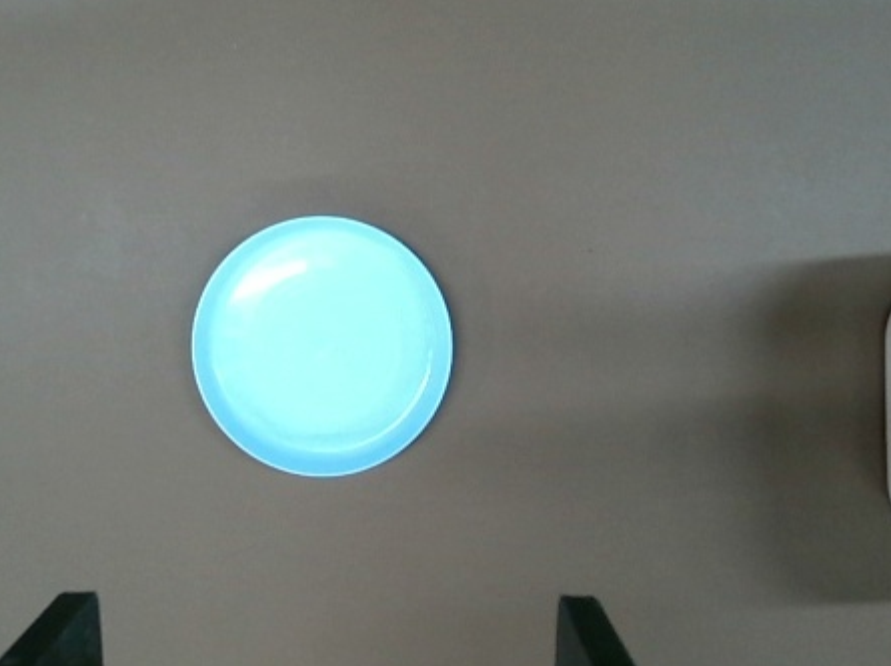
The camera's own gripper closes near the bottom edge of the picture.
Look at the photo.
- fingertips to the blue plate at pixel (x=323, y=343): 0.40 m
